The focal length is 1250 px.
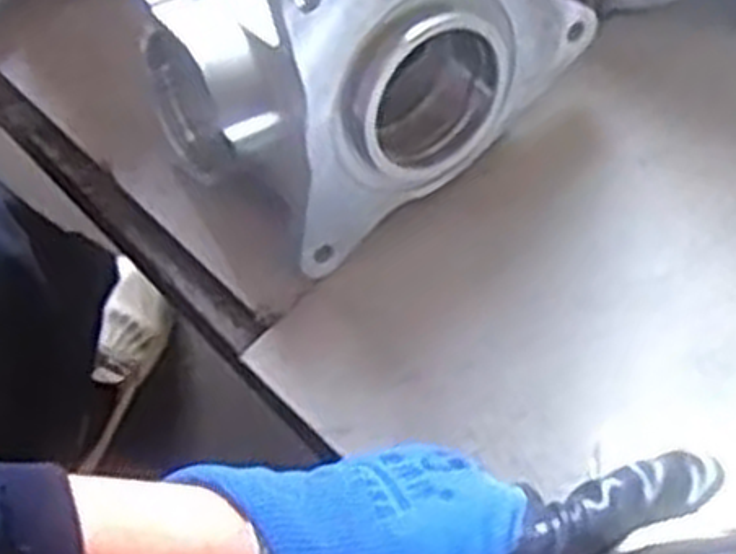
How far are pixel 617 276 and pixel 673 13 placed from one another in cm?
13.8

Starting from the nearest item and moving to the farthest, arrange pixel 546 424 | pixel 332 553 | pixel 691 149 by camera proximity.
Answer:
pixel 332 553
pixel 546 424
pixel 691 149

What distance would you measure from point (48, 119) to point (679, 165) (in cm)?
29.2

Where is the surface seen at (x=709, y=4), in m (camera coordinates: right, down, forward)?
(0.159, -0.128, 0.604)

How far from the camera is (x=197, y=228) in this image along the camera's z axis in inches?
21.77

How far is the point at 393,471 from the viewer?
1.450 ft

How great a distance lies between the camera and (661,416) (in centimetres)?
54.0

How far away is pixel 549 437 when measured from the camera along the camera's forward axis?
0.531 meters

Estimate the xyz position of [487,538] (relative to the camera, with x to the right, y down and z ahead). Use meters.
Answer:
(0.040, 0.088, 0.422)

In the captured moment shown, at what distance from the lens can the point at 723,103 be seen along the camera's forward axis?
59.7cm

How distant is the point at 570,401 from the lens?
0.539 m

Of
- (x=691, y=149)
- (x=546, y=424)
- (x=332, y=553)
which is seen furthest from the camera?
(x=691, y=149)

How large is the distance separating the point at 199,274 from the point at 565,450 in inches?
6.98

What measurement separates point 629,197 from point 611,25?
90 mm

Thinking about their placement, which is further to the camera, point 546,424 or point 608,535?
point 546,424

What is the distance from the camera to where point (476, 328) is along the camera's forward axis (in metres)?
0.547

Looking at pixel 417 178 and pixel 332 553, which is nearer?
pixel 332 553

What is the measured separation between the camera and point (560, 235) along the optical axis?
567 millimetres

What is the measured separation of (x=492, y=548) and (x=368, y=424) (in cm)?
11.3

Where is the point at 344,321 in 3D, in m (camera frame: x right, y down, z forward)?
(-0.010, 0.019, 0.543)

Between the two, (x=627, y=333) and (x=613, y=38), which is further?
(x=613, y=38)

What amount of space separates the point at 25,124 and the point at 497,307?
238 mm

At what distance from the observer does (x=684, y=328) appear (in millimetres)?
554
